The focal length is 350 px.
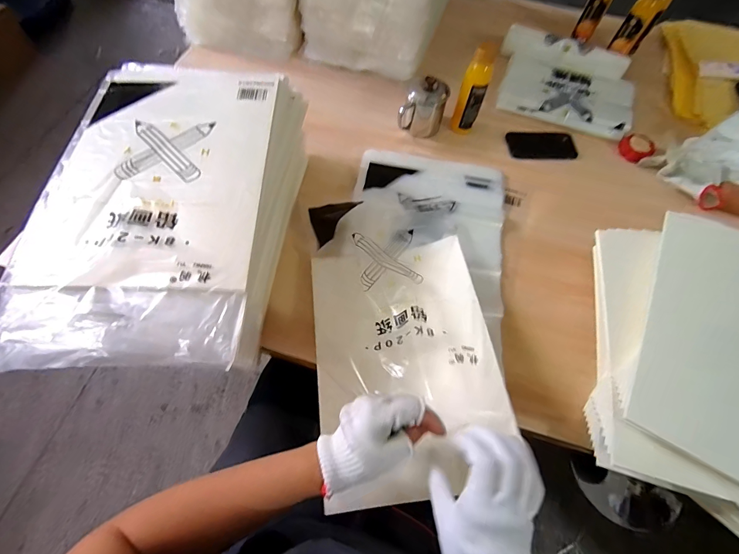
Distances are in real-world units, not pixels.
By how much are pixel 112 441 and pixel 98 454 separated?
0.165ft

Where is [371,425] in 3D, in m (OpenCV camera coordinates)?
(0.002, 0.147, 0.343)

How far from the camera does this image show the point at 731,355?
52.6 centimetres

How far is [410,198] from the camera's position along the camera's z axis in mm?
659

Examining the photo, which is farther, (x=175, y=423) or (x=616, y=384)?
(x=175, y=423)

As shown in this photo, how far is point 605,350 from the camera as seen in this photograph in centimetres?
48.9

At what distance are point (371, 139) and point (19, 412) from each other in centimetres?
148.2

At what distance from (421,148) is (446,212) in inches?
8.01

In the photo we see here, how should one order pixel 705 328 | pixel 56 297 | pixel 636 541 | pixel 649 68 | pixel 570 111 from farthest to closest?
pixel 636 541
pixel 649 68
pixel 570 111
pixel 705 328
pixel 56 297

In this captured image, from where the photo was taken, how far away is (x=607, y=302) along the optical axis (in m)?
0.510

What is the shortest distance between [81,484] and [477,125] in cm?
157.6

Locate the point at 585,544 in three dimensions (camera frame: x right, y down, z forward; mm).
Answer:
(672, 833, 1082)

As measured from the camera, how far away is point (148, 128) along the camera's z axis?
48.8 cm

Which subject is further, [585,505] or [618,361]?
[585,505]

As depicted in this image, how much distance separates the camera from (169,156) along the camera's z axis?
47.3 cm

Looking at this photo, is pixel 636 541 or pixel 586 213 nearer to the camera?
pixel 586 213

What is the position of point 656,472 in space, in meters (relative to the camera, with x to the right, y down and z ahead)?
(0.364, 0.248, 0.441)

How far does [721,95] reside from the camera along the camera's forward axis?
32.30 inches

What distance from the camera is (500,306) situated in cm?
56.0

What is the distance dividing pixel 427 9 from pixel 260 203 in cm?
55.5

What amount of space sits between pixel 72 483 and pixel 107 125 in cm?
122.7

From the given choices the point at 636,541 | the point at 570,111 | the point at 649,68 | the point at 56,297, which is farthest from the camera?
the point at 636,541

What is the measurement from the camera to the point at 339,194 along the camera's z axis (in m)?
0.755
